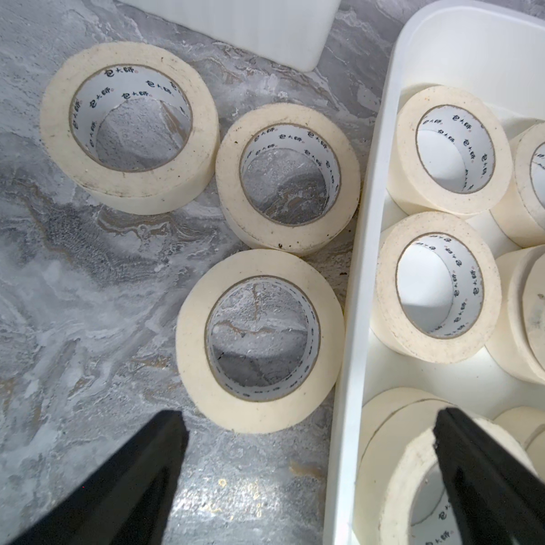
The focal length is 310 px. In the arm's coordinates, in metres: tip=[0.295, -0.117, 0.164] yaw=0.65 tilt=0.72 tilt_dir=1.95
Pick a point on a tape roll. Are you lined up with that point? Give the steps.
Tape roll: at (270, 403)
Going straight down, the gripper lands at: (265, 368)
Gap right in the picture ~ 0.000 m
Gap up in the picture ~ -0.018 m
Picture right, in the arm's axes = (cos(yaw), sin(yaw)) = (cos(0.65), sin(0.65)) = (0.796, 0.605)
Picture up, in the arm's axes = (-sin(yaw), cos(yaw)) = (-0.605, 0.796)
Move = gap right * picture right + gap up * picture up = 0.000 * (0.796, 0.605) + (-0.018) * (-0.605, 0.796) = (0.011, -0.014) m
Goal = tip + move = (0.295, -0.117) + (0.011, -0.014) = (0.306, -0.131) m
Length of the move = sqrt(0.011**2 + (-0.014)**2) = 0.018 m
Lined up (within 0.02 m)? 0.018 < 0.02, so yes
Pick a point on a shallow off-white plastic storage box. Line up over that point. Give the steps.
Shallow off-white plastic storage box: at (533, 69)
Going straight down, the gripper lands at: (265, 368)
Gap right in the picture ~ 0.230 m
Gap up in the picture ~ 0.245 m
Picture right, in the arm's axes = (cos(yaw), sin(yaw)) = (cos(0.65), sin(0.65)) = (0.796, 0.605)
Picture up, in the arm's axes = (-sin(yaw), cos(yaw)) = (-0.605, 0.796)
Move = gap right * picture right + gap up * picture up = 0.230 * (0.796, 0.605) + 0.245 * (-0.605, 0.796) = (0.035, 0.334) m
Goal = tip + move = (0.295, -0.117) + (0.035, 0.334) = (0.330, 0.217) m
Length of the move = sqrt(0.035**2 + 0.334**2) = 0.336 m
Lined up before moving (within 0.02 m)? 0.336 >= 0.02, so no
